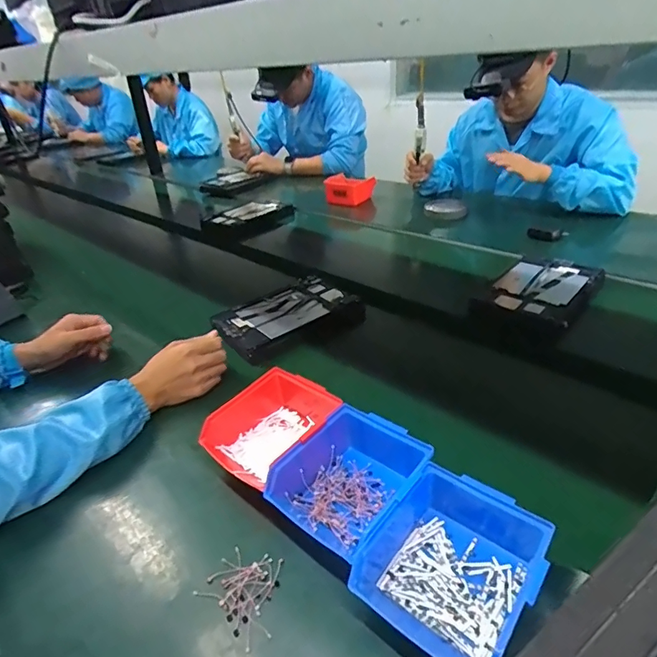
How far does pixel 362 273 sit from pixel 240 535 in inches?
44.77

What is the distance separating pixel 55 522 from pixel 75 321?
352 mm

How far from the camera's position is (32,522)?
20.33 inches

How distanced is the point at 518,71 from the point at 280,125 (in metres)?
1.030

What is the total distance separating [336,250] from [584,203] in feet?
2.324

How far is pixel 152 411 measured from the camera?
2.077 feet

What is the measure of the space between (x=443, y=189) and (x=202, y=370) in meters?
1.069

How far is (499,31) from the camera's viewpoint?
0.869 ft

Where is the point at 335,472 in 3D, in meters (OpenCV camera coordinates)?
(0.007, 0.164, 0.514)

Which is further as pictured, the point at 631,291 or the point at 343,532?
the point at 631,291

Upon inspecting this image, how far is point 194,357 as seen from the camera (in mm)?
635

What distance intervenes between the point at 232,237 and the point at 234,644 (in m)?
1.038

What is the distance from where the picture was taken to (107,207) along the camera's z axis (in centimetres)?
185.0

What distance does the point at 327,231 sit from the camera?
56.36 inches

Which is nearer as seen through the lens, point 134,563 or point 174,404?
point 134,563

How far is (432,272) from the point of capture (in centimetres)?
145.2

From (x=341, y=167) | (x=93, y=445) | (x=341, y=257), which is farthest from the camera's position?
(x=341, y=167)

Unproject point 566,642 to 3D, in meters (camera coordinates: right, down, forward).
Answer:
(0.070, 0.093, 0.134)

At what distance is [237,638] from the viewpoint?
386 millimetres

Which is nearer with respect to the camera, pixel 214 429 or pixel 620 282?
pixel 214 429

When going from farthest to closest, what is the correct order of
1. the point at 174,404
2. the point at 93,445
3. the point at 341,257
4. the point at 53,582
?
the point at 341,257, the point at 174,404, the point at 93,445, the point at 53,582

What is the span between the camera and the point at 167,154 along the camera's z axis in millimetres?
2451

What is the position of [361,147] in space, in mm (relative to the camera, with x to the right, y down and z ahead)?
(133, -735, 1839)
